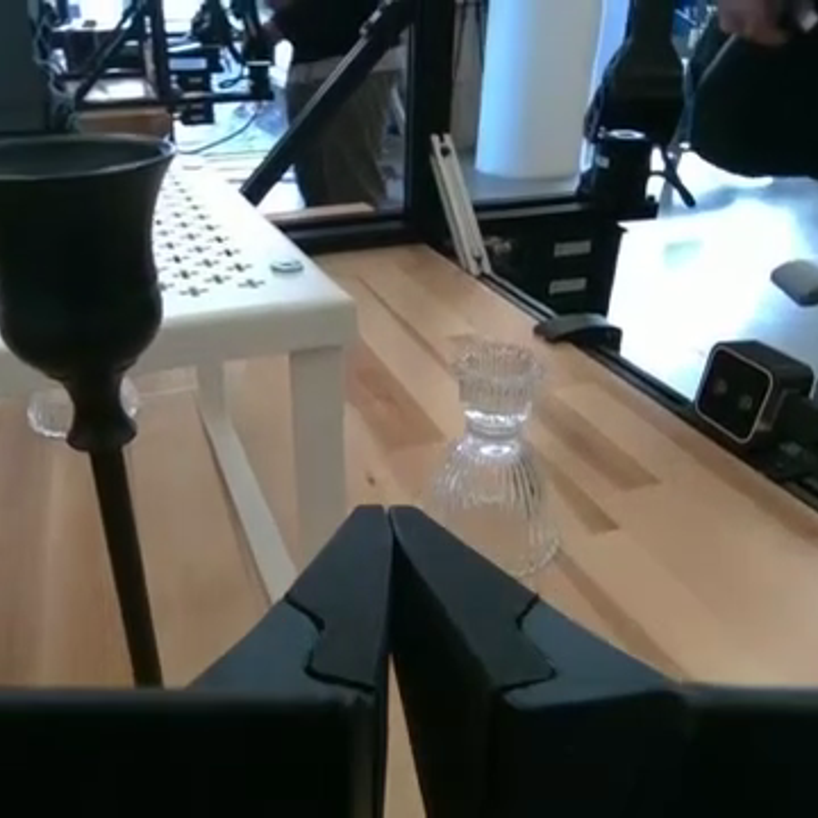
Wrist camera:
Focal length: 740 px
In the wrist view, the vertical jog that puts the tool tip in line with the black candle stick holder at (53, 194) is 0.050 m up.
I need to move sideways to line up with the black candle stick holder, and the move is 0.046 m to the left.
In camera coordinates, the black candle stick holder has a depth of 0.096 m.
